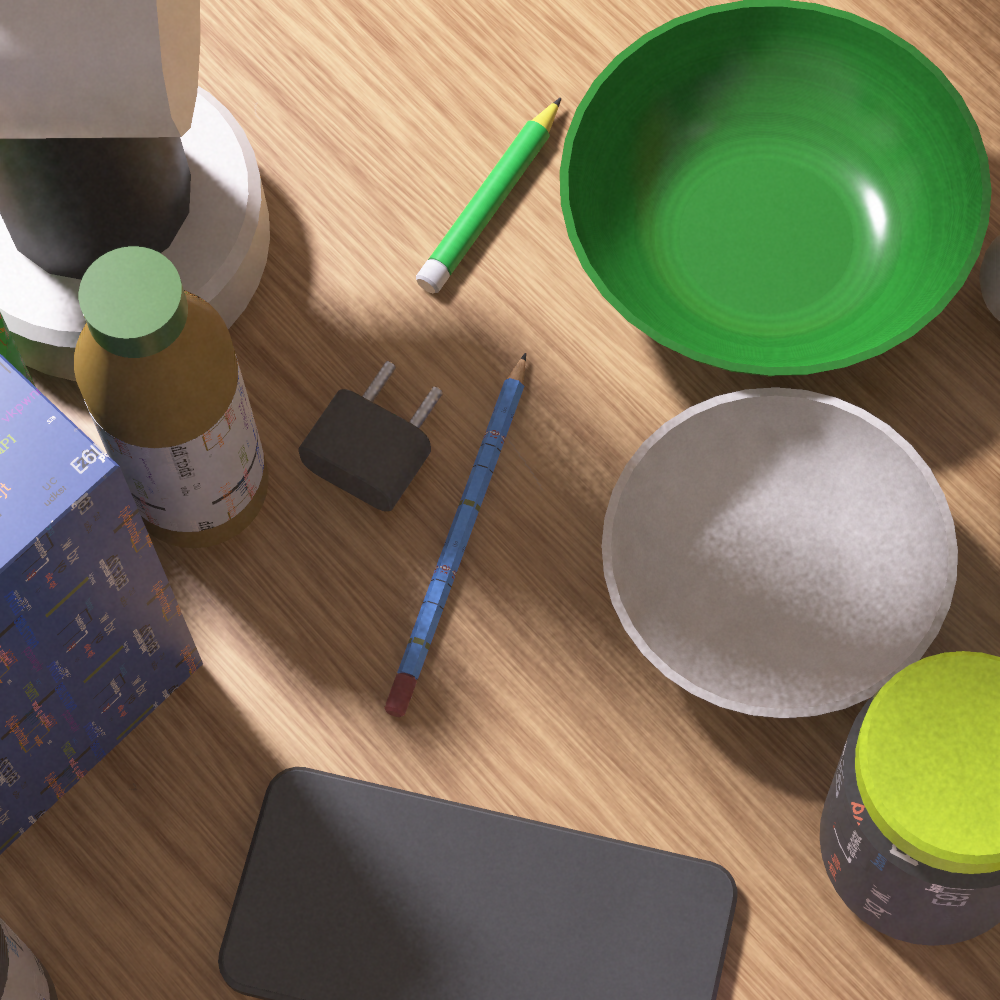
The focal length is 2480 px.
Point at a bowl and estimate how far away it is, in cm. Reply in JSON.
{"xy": [775, 187], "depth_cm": 88.2}
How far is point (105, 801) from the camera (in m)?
0.805
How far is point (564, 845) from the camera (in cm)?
78.7
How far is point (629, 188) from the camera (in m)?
0.872
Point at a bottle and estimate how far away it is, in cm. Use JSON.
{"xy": [169, 400], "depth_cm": 74.2}
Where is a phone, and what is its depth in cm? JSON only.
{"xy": [462, 904], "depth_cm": 78.1}
